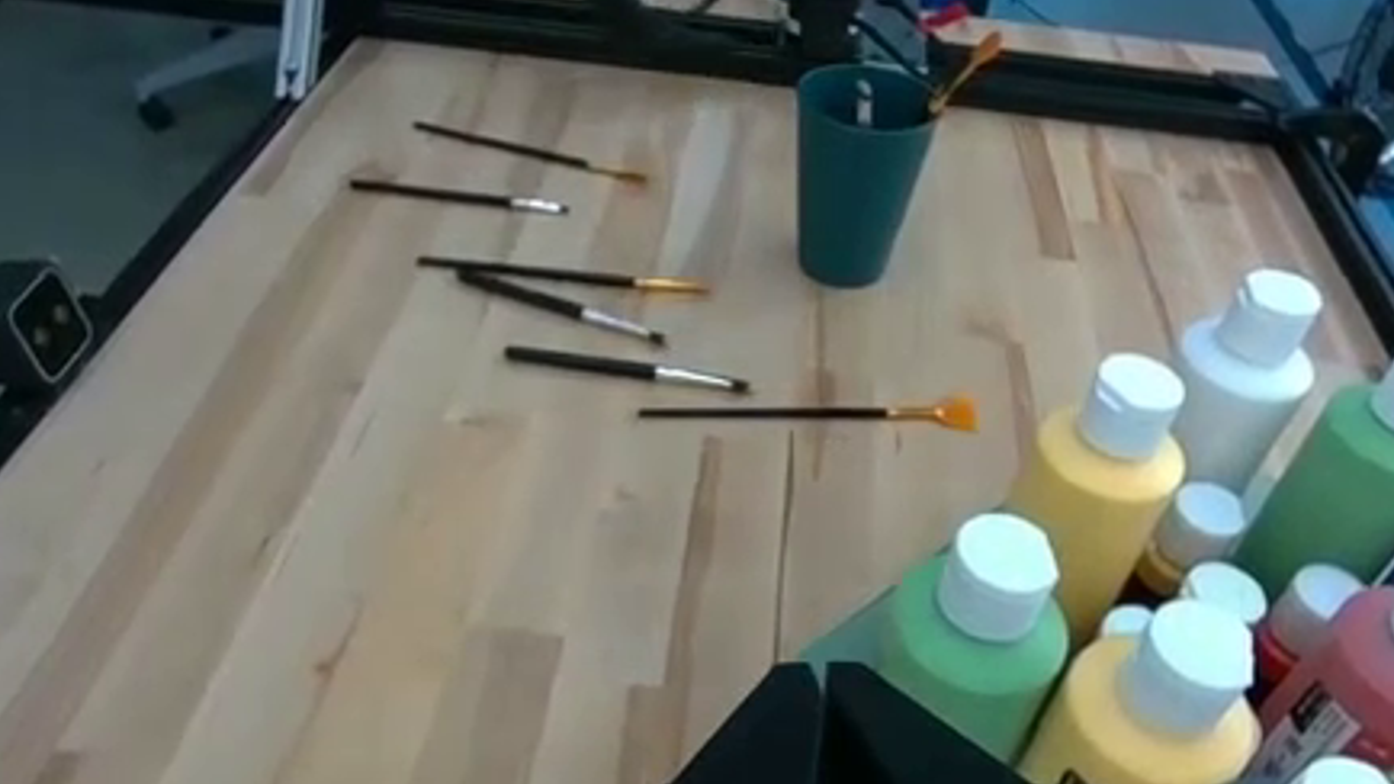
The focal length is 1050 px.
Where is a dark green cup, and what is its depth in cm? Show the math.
Position in the image: (859, 162)
Endpoints: (865, 65), (865, 284)
Apparent span = 284 − 65 = 219 px
True span ≈ 12.0 cm
Depth = focal length × true span ÷ apparent span = 1050 × 12.0 ÷ 219 = 57.5 cm
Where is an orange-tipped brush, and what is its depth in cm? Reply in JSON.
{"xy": [952, 412], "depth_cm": 55.7}
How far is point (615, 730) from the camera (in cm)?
41.0
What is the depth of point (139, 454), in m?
0.486
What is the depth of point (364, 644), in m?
0.427
